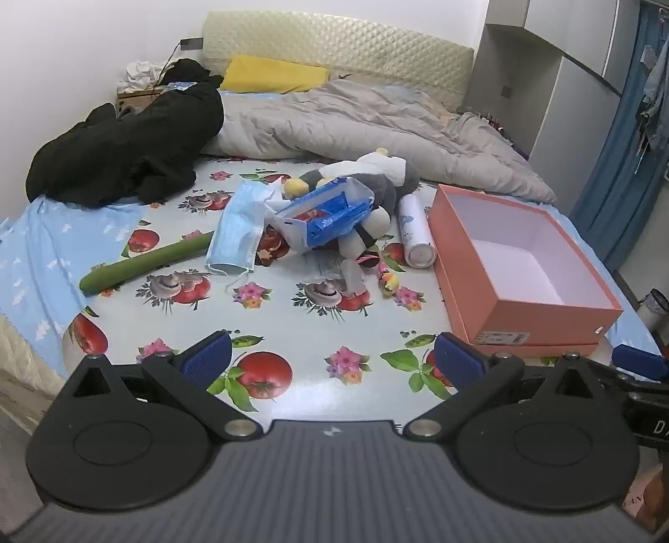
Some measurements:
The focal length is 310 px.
Input: How far away does the point at (402, 336) sit from the point where this was shot? Report lengths in inches.
Output: 17.3
Input: I'm wondering how far the point at (531, 421) is from the point at (218, 313). Report lengths in inches.
Output: 16.8
Input: Need to know the nearer one: the point at (565, 389) or the point at (326, 274).
Output: point at (565, 389)
